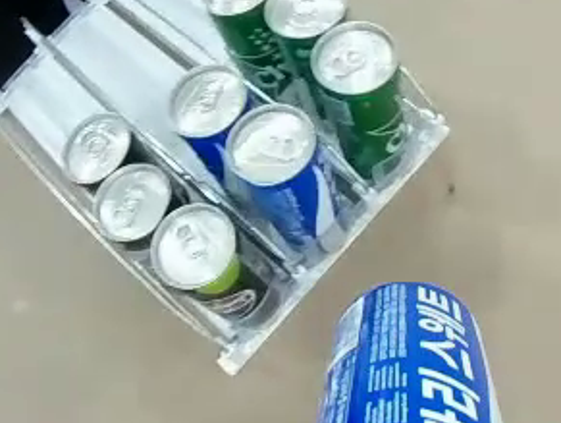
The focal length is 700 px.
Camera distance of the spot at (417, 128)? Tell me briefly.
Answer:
The spot at (417, 128) appears at a camera distance of 530 millimetres.
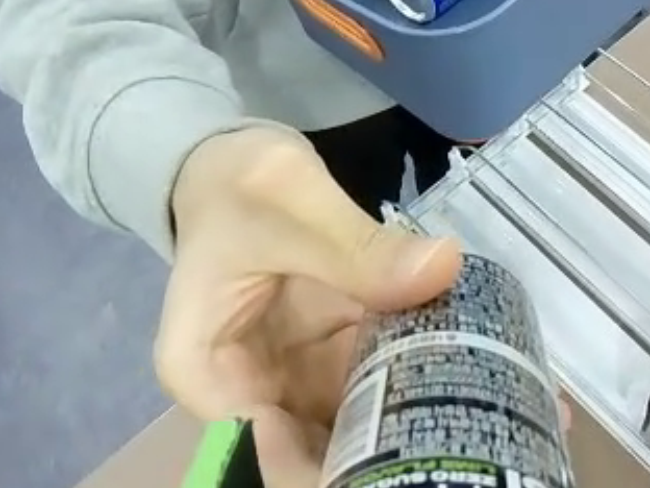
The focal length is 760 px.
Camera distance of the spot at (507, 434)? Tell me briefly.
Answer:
The spot at (507, 434) appears at a camera distance of 125 millimetres.
